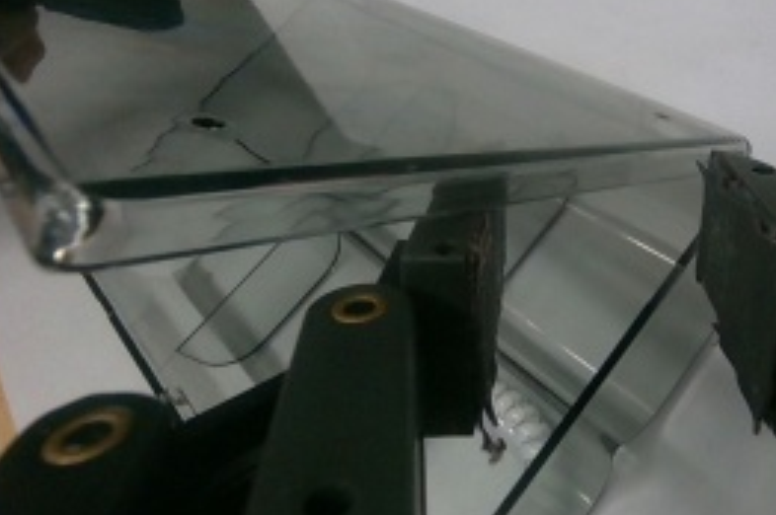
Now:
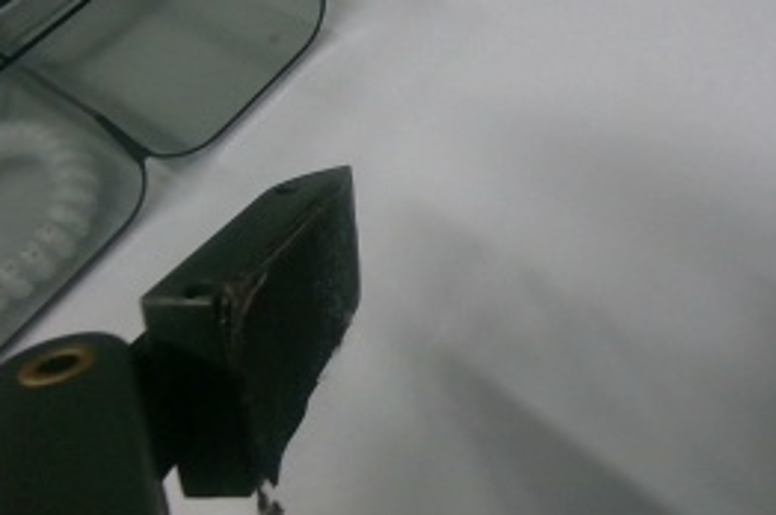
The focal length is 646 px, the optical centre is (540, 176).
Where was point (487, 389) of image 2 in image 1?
out of view
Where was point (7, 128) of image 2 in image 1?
hidden
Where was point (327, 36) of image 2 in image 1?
hidden
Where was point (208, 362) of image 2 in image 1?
on the gripper
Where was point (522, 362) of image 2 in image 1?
out of view
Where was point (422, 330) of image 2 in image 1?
out of view
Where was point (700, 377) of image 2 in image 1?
out of view
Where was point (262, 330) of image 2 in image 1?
on the gripper
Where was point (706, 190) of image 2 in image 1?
out of view
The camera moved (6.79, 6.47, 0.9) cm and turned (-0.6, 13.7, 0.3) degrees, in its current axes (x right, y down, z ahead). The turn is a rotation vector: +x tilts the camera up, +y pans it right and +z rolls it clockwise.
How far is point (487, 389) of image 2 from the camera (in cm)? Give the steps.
Same point in image 1: out of view, so can't triangulate
Estimated depth ≈ 11.3 cm
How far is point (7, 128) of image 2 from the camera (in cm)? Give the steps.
Same point in image 1: hidden, so can't triangulate
Estimated depth ≈ 15.4 cm
